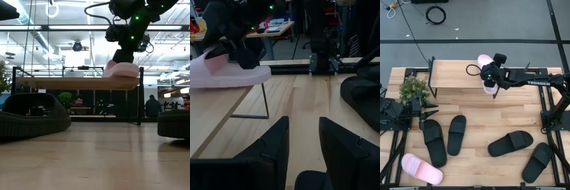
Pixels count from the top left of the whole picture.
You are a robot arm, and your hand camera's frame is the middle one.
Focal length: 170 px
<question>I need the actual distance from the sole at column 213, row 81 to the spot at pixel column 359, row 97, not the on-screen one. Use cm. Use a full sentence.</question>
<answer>The distance of the sole at column 213, row 81 from the spot at pixel column 359, row 97 is about 39.7 centimetres.</answer>
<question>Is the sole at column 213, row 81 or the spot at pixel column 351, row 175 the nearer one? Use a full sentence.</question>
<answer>Comparing the sole at column 213, row 81 with the spot at pixel column 351, row 175, the nearer to the camera is the spot at pixel column 351, row 175.</answer>
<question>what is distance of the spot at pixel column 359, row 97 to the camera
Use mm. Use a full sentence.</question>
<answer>The spot at pixel column 359, row 97 is at a depth of 501 millimetres.</answer>
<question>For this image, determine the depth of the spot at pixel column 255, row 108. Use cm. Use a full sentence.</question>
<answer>The spot at pixel column 255, row 108 has a depth from the camera of 58.7 centimetres.</answer>
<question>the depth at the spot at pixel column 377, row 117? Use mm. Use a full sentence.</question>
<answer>In camera coordinates, the spot at pixel column 377, row 117 has a depth of 425 millimetres.</answer>
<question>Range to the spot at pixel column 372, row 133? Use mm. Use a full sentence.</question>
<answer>The spot at pixel column 372, row 133 sits 420 millimetres from the camera.</answer>
